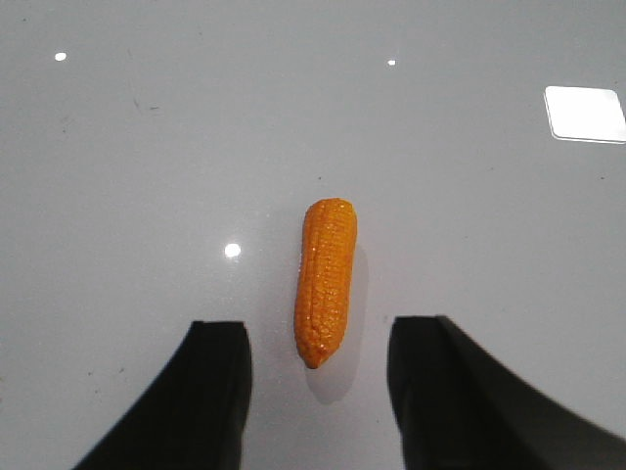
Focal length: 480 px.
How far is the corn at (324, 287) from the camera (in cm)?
37.2
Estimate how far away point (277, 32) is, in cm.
58.5
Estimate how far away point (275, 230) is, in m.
0.424
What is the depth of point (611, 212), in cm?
42.8
